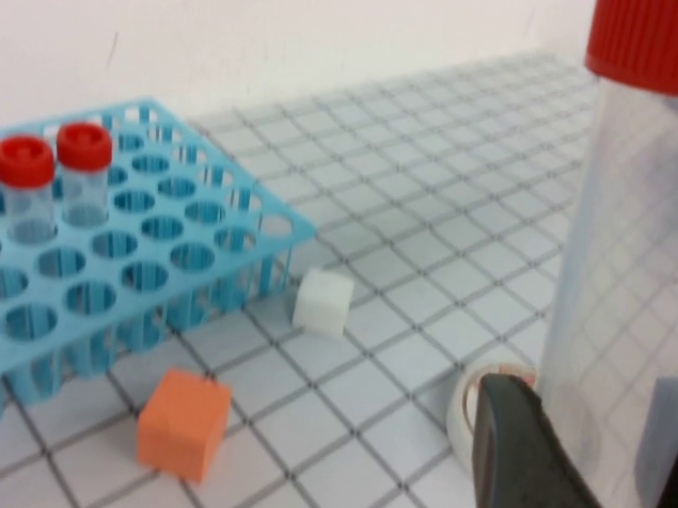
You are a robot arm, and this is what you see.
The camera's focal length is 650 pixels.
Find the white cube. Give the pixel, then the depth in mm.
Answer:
(322, 301), 425 millimetres
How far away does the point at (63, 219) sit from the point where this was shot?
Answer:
391 millimetres
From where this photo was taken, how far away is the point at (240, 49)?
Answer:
618 millimetres
